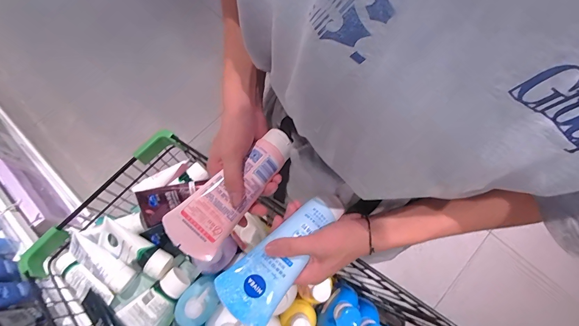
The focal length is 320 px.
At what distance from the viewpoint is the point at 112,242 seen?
58.9 cm

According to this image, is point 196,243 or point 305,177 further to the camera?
point 305,177

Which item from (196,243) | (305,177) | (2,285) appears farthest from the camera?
(2,285)

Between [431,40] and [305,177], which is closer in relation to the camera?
[431,40]

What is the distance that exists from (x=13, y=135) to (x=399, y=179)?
1469 mm

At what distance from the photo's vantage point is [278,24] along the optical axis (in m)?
0.263

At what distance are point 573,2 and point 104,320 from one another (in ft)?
2.287

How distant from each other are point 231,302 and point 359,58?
0.856 feet

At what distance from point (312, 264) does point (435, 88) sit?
235mm

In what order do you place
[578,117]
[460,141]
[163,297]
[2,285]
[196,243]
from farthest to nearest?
[2,285] → [163,297] → [196,243] → [460,141] → [578,117]

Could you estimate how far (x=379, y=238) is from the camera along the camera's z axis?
1.150ft

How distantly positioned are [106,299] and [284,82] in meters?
0.540

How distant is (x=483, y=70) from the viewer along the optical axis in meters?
0.175

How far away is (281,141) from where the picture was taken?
0.393m

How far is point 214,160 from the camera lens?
381 mm

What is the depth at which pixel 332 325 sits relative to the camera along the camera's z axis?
26.45 inches

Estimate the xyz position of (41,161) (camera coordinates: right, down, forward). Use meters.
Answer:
(-0.955, -0.006, 1.220)

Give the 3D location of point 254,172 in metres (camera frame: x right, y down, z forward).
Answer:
(-0.041, 0.011, 0.370)

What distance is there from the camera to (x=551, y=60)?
155 millimetres

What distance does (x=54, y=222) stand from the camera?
100.0cm

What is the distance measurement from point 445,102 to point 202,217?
26.5cm

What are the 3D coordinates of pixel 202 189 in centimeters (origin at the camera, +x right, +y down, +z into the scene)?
(-10.0, 3.0, 36.3)

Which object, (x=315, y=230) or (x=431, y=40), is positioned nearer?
(x=431, y=40)
